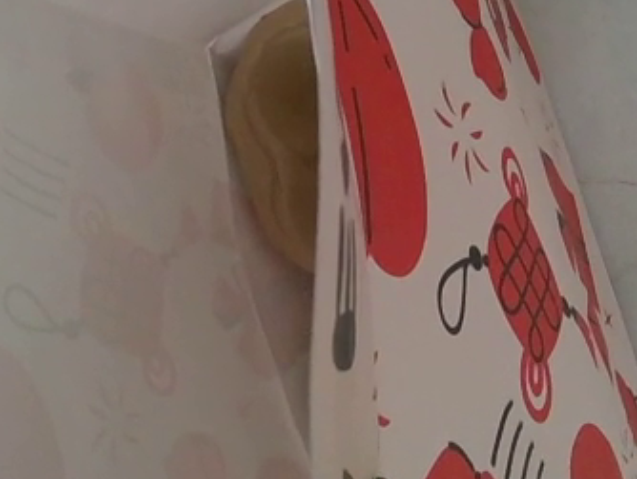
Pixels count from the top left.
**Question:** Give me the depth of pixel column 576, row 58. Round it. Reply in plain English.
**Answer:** The depth is 29 cm.

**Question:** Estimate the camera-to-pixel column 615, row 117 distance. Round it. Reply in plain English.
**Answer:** It's about 28 cm away.

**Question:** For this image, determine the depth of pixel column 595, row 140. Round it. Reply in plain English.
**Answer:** That's 28 cm.

